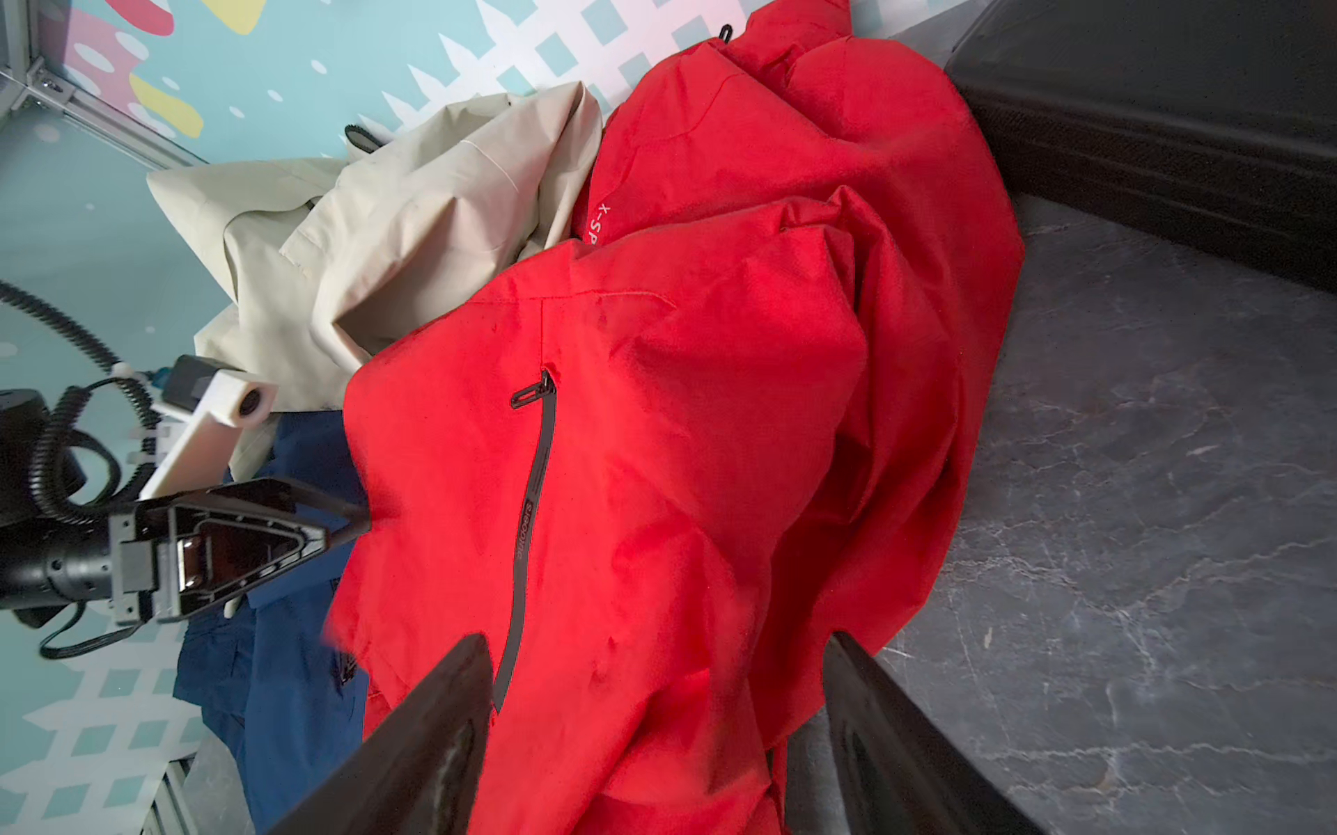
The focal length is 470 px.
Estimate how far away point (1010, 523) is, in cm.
19.9
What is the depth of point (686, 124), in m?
0.277
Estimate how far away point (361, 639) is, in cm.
33.7
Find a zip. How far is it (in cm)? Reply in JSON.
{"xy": [545, 390], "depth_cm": 25.7}
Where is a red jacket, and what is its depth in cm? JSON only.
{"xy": [661, 454], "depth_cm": 13.9}
